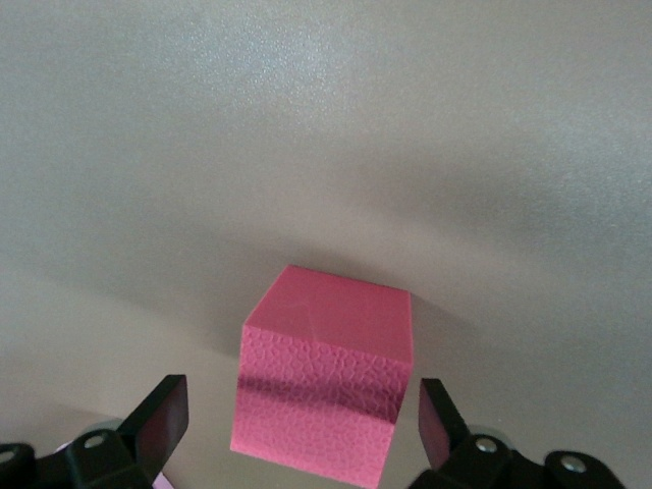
> Depth to the red block, please. Give it in m. Round it.
0.14 m
